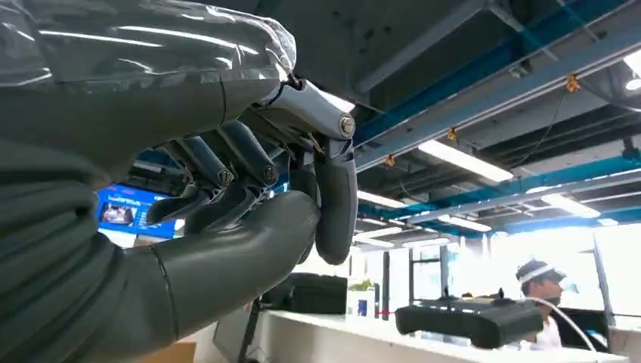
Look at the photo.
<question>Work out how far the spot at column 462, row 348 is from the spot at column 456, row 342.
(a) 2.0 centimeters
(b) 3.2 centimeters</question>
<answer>a</answer>
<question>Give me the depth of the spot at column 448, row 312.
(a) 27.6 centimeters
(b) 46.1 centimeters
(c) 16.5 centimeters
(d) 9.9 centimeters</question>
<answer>b</answer>
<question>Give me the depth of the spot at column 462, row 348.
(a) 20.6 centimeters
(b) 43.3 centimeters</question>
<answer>b</answer>
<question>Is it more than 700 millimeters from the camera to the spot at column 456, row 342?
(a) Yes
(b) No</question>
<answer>b</answer>
